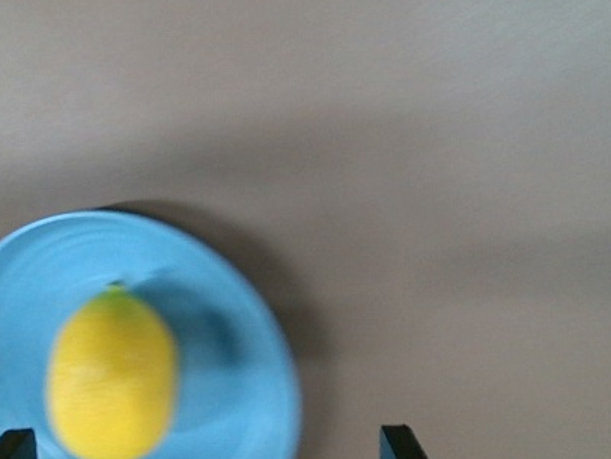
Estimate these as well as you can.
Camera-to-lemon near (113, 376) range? The z-distance from the camera to the lemon near (113, 376) is 10.3 inches.
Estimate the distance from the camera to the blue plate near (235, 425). Measured from the camera, the blue plate near (235, 425) is 12.4 inches away.
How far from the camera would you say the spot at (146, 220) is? In camera coordinates, the spot at (146, 220) has a depth of 11.4 inches.
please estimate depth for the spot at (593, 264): The camera is separated from the spot at (593, 264) by 10.8 inches.
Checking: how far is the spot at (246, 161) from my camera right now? The image puts the spot at (246, 161) at a depth of 11.3 inches.
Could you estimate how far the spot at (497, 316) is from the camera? The depth of the spot at (497, 316) is 11.3 inches.
